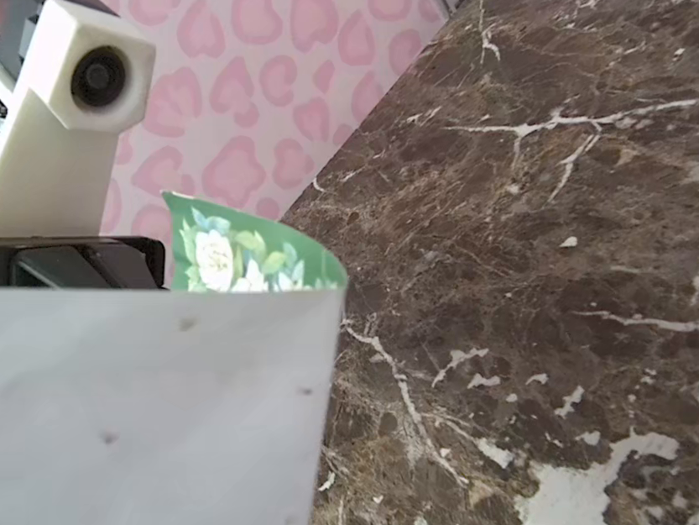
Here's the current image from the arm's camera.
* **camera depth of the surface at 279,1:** 0.723 m
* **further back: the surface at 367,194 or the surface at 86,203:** The surface at 367,194
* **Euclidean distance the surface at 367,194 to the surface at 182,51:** 0.288 m
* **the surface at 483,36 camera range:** 0.673 m
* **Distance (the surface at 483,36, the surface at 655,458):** 0.495 m
